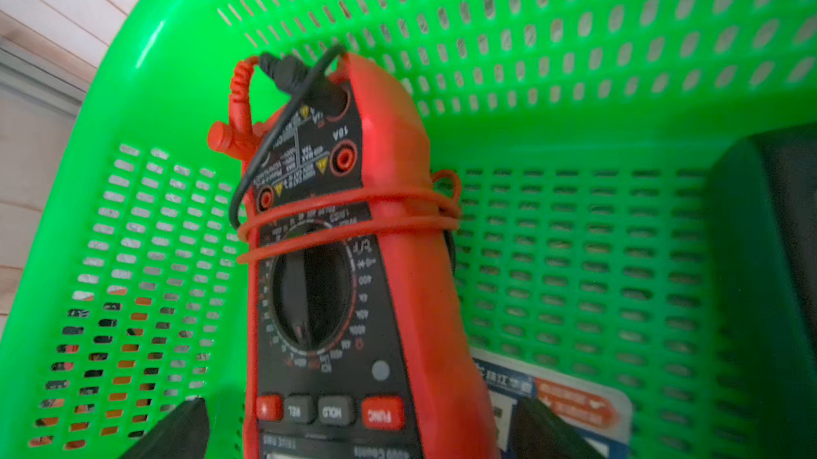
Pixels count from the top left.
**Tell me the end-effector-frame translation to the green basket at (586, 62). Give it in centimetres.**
7.4 cm right, 8.6 cm up, 6.1 cm forward

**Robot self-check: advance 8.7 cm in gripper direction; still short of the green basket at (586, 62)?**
no

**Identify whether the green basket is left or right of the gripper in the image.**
right

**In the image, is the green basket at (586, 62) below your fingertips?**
no

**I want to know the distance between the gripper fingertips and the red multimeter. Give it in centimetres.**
1.9 cm

